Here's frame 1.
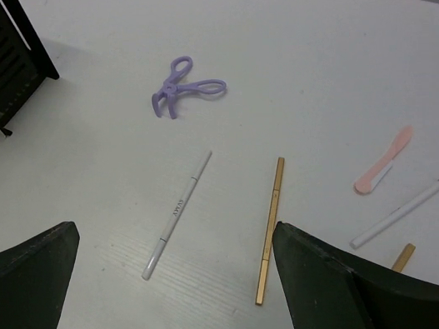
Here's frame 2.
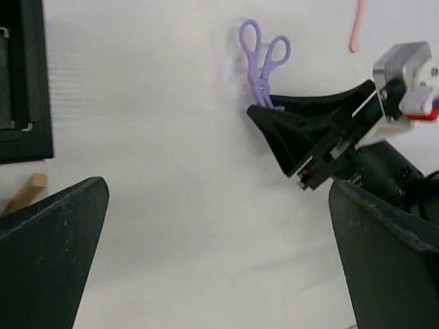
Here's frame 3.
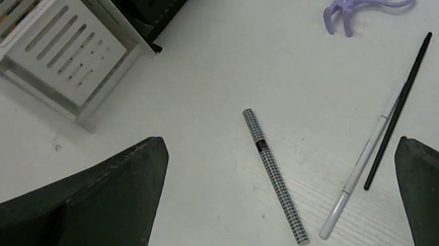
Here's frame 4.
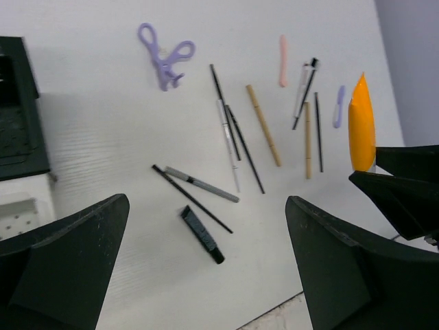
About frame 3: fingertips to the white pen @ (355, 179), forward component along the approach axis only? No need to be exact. 8 cm
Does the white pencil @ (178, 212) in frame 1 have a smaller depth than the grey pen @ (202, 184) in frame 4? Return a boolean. True
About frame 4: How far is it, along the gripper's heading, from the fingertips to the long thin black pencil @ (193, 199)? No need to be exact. 13 cm
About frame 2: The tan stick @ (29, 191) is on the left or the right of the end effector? Left
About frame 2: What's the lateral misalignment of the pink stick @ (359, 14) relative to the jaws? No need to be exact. 18 cm right
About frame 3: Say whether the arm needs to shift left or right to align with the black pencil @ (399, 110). Right
